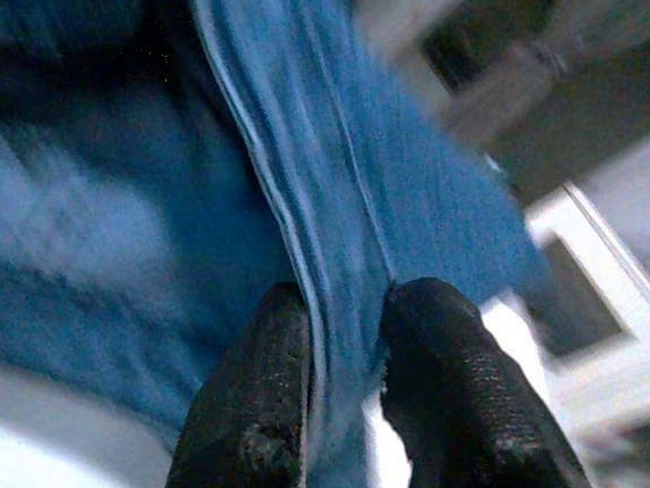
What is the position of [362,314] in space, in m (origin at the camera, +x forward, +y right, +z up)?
(0.094, 0.008, -0.015)

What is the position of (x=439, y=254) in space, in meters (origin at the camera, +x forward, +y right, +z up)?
(0.120, 0.030, -0.003)

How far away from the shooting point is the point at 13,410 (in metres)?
0.173

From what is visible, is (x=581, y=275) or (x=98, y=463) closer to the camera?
(x=98, y=463)

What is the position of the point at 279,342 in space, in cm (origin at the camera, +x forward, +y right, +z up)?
(7.2, -0.7, -1.6)

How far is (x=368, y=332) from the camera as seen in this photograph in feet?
0.311

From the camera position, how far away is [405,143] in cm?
11.7

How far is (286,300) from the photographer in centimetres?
8.0

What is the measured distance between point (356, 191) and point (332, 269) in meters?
0.022

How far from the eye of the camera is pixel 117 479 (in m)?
0.187

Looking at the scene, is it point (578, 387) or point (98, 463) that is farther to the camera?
point (578, 387)

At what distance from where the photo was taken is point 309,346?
7.7 cm

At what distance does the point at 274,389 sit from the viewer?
0.212 feet

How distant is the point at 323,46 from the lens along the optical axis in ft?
0.339

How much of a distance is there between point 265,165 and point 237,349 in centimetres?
3.9

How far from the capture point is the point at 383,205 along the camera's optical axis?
0.110 meters

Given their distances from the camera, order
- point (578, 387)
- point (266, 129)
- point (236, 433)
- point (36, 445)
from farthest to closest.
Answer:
point (578, 387) → point (36, 445) → point (266, 129) → point (236, 433)

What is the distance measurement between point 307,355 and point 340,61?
0.069 m

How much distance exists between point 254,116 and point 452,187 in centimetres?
6.0

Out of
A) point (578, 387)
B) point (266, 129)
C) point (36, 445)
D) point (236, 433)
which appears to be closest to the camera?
point (236, 433)

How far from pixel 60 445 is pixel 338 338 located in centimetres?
15.3

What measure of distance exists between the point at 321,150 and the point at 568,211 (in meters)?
1.001

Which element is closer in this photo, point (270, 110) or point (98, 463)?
point (270, 110)
